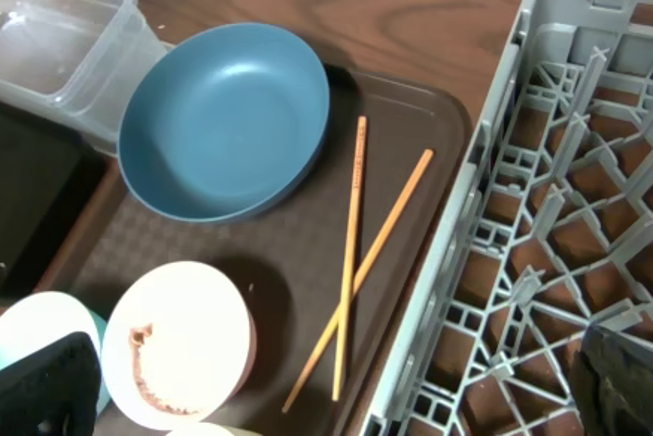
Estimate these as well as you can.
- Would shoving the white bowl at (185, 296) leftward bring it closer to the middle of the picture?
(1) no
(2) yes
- 1
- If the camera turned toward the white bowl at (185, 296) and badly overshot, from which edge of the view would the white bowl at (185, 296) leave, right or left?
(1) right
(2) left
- 1
